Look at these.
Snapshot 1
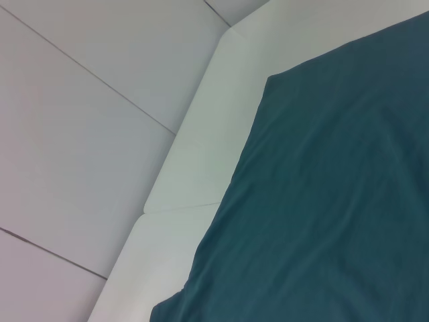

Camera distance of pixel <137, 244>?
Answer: 32.9 inches.
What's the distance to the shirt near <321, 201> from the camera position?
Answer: 19.9 inches.
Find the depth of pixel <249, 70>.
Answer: 34.8 inches.
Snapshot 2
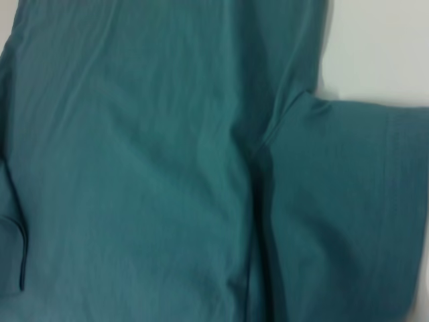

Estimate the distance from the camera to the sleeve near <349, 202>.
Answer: 8.9 inches.
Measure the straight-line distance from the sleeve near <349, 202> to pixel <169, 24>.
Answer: 9.3 inches.
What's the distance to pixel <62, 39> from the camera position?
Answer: 19.8 inches.
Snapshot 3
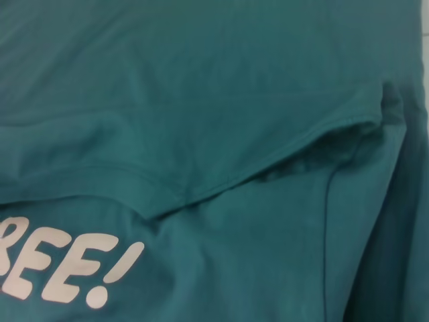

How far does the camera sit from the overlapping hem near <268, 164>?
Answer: 10.5 inches.
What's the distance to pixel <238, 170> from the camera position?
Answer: 10.9 inches.
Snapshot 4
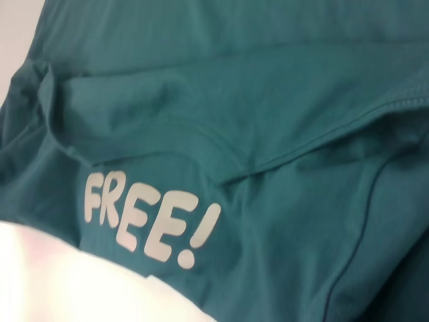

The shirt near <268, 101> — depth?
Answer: 10.8 inches.
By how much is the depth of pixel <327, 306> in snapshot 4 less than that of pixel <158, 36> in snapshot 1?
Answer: 31.2 inches.
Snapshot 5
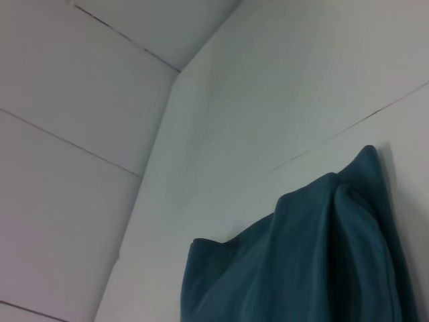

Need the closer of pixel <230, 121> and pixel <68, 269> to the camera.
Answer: Pixel <230, 121>.
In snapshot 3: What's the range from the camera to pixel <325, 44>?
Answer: 12.1 inches.
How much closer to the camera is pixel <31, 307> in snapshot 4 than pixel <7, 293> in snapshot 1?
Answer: 12.2 inches.
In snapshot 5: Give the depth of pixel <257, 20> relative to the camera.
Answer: 33.2 inches.
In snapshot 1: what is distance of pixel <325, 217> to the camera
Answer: 19.1 inches.
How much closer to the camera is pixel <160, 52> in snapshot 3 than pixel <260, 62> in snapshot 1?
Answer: 19.1 inches.
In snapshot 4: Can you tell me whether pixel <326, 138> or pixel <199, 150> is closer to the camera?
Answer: Pixel <326, 138>.
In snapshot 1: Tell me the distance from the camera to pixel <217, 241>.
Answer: 24.5 inches.
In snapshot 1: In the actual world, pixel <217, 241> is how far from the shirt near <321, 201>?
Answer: 7.4 inches.
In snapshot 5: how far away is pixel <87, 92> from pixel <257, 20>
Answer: 18.7 inches.
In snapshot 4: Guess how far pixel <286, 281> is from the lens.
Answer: 9.4 inches.
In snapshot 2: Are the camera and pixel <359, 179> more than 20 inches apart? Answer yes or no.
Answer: No.
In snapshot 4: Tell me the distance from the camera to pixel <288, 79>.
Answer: 10.5 inches.
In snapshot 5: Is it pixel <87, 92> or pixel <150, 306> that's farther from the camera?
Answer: Pixel <87, 92>.
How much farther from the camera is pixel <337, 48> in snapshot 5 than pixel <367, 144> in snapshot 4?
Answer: 11.5 inches.
